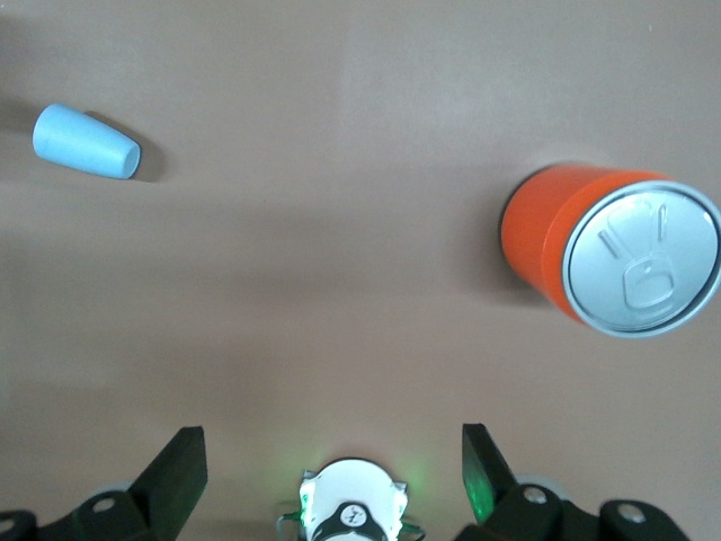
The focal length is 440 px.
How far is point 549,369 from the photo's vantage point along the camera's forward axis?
0.694m

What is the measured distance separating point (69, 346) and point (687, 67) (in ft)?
3.283

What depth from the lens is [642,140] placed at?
592 mm

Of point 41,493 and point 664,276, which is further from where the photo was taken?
point 41,493

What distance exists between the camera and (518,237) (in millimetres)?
551

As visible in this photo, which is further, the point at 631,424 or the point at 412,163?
the point at 631,424

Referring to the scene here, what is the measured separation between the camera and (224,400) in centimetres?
73.2

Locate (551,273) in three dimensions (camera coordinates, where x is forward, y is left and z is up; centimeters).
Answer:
(46.4, -20.1, -0.1)

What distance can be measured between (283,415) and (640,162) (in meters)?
0.667

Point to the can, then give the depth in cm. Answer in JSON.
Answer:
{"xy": [614, 249], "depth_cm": 43.5}

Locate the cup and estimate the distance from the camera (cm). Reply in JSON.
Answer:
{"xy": [85, 142], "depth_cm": 55.6}

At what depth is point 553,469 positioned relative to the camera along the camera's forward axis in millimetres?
748

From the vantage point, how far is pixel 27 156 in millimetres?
627

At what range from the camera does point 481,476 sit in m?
0.122

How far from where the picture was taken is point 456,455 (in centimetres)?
74.8

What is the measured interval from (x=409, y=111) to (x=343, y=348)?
0.370 meters

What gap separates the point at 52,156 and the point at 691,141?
33.68 inches

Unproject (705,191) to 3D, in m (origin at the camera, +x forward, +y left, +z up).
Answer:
(0.609, -0.483, 0.115)
